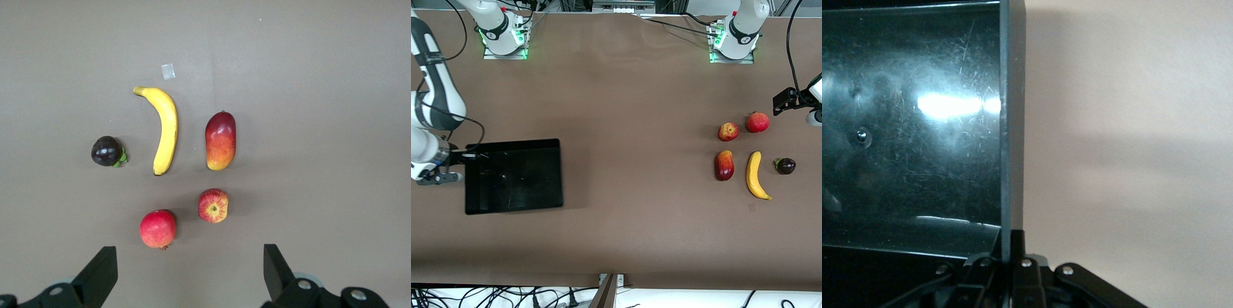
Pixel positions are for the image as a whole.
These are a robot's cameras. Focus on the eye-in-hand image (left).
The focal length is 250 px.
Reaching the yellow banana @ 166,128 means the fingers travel 73 millimeters to the left, 89 millimeters up and 348 millimeters forward.
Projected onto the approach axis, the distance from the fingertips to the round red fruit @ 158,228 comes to 339 millimeters.
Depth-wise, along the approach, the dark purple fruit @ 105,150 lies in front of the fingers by 329 millimeters.
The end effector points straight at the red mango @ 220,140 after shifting 36 millimeters to the right and 66 millimeters up.
